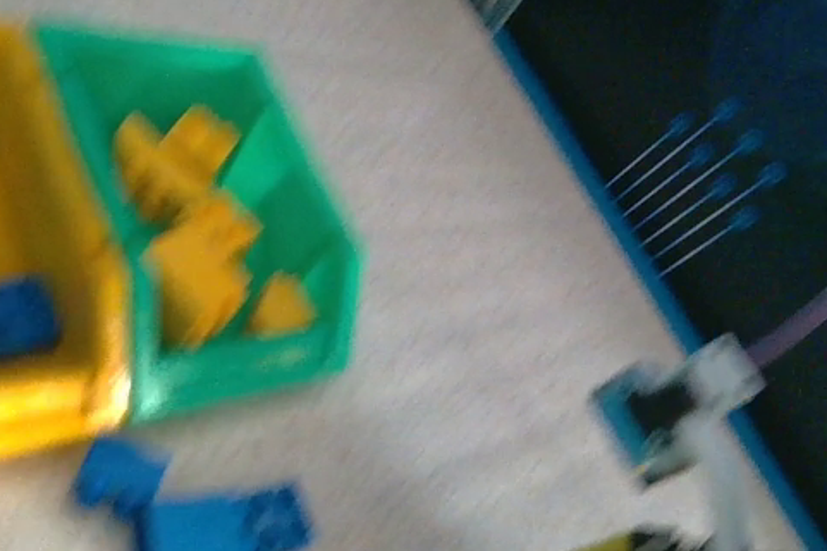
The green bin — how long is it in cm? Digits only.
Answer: 18.3
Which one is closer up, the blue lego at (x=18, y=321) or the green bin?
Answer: blue lego
